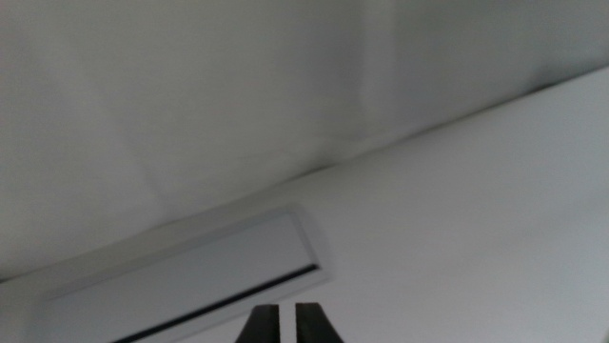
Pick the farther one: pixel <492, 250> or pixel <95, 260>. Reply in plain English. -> Pixel <95, 260> is further.
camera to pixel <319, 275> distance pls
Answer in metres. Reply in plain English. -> It's roughly 0.446 m from the lens.
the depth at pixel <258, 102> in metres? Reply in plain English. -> It's roughly 0.466 m from the lens.
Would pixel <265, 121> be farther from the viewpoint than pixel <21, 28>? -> Yes
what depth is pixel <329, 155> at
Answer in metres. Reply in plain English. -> Around 0.559 m.
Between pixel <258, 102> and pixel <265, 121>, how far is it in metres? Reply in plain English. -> Around 0.028 m.
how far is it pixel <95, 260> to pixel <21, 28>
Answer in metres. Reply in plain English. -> They're about 0.296 m apart.
